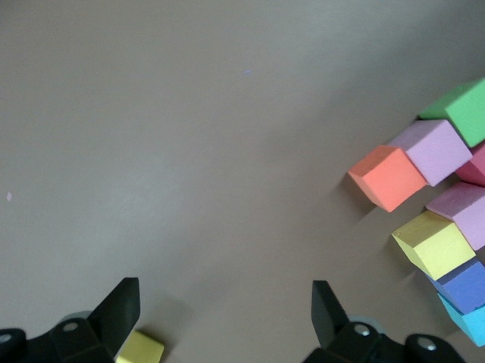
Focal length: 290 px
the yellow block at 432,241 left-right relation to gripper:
Right
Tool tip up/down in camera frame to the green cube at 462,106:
Up
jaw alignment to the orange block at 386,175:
Right by 18.8 centimetres, up by 5.5 centimetres
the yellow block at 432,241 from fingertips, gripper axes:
Right by 25.8 centimetres, down by 3.3 centimetres, forward by 22.0 centimetres
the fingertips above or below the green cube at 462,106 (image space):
Below
